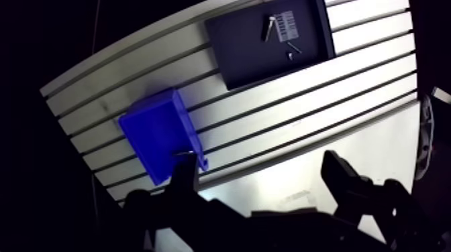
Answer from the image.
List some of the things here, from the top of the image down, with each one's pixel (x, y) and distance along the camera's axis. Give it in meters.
black tray: [242, 57], 0.438 m
blue plastic bin: [158, 127], 0.497 m

